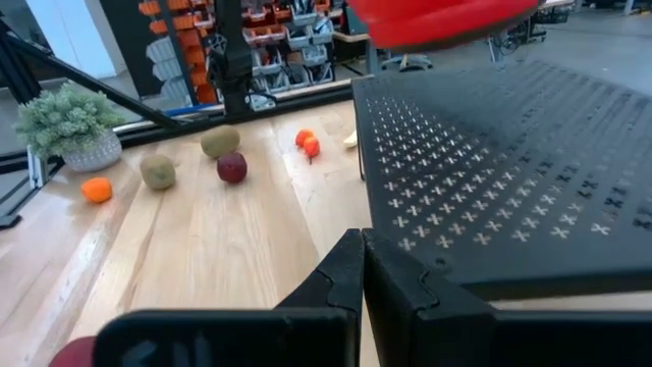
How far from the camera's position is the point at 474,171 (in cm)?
18.9

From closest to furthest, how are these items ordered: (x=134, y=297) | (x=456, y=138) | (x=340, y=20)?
(x=456, y=138) → (x=134, y=297) → (x=340, y=20)

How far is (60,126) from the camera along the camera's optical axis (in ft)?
1.721

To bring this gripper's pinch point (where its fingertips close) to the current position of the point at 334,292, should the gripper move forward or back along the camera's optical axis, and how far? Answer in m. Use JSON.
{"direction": "back", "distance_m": 0.046}

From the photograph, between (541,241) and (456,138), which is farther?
(456,138)

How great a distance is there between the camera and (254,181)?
495mm

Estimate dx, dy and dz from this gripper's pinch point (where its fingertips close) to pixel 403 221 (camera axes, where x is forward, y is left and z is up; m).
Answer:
(0.050, -0.027, 0.001)

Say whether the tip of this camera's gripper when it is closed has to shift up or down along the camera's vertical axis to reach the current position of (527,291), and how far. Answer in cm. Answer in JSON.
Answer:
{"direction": "down", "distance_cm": 2.2}

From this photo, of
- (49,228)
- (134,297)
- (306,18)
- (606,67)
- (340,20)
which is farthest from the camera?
(606,67)

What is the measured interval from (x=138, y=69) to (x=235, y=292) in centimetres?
452.2

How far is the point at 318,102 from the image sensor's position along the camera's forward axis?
2.487 feet

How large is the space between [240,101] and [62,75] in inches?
12.79

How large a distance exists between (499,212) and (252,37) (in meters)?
2.317

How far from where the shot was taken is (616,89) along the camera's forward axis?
262 mm

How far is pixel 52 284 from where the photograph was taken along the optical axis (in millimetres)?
356

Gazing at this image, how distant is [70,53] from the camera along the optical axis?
415.1cm

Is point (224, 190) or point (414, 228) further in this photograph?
point (224, 190)

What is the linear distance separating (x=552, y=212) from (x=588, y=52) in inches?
195.28

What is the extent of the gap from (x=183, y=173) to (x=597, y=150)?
0.537 metres

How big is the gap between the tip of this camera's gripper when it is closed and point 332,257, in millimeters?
30

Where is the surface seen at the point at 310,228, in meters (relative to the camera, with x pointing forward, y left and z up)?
(0.382, 0.020, -0.051)

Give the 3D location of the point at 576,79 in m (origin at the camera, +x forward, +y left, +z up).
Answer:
(0.295, -0.226, 0.096)

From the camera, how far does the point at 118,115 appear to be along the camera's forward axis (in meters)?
0.603

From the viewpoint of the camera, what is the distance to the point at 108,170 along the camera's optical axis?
60.5 centimetres

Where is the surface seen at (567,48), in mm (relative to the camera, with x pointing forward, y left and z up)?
(4075, -3022, 1713)

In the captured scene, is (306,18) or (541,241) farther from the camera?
(306,18)

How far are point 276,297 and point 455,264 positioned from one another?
0.688 ft
